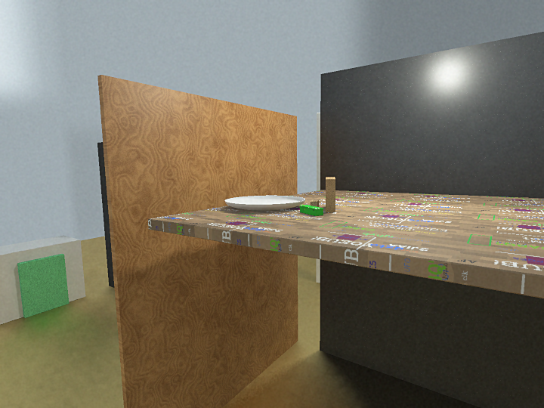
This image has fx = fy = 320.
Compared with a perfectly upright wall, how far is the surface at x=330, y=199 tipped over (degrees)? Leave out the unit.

0

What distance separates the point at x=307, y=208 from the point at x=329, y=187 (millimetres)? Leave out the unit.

91

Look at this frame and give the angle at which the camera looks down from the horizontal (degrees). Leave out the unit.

7

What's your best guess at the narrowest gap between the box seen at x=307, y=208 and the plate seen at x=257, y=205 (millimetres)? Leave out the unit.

26

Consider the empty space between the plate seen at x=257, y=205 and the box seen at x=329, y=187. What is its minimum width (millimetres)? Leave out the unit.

66

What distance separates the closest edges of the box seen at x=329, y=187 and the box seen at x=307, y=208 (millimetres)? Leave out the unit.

36

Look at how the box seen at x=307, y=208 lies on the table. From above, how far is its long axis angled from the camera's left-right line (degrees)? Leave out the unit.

64

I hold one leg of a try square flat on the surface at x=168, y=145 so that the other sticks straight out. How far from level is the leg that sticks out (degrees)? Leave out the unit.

0

